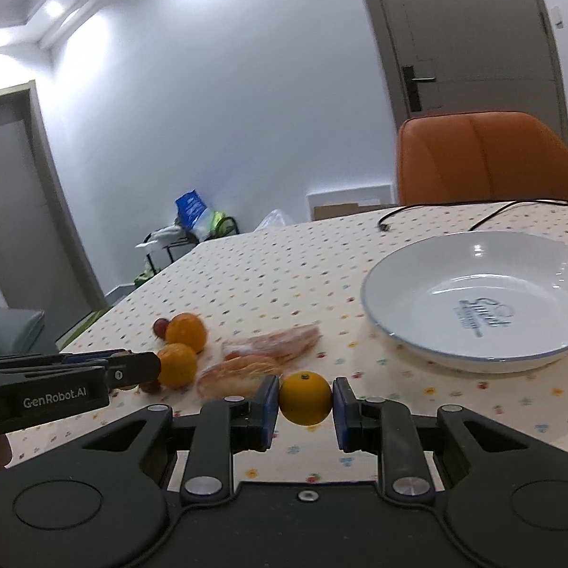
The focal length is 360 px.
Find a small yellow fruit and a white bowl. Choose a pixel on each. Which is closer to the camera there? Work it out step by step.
Small yellow fruit: pixel (304, 391), depth ~ 12.9 cm
White bowl: pixel (481, 301), depth ~ 28.3 cm
Compare the depths: 12.9 < 28.3
Answer: small yellow fruit
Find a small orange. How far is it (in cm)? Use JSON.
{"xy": [185, 329], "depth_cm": 31.3}
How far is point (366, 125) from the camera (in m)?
1.564
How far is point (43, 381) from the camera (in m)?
0.111
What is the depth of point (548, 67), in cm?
109.8
